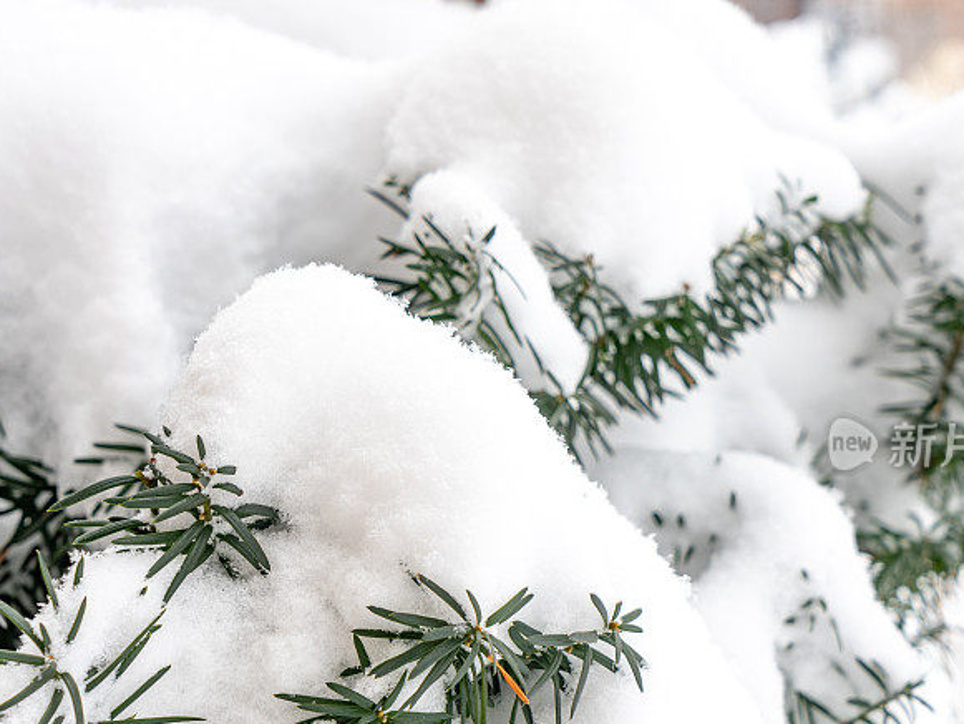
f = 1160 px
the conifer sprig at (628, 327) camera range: 43.6 centimetres
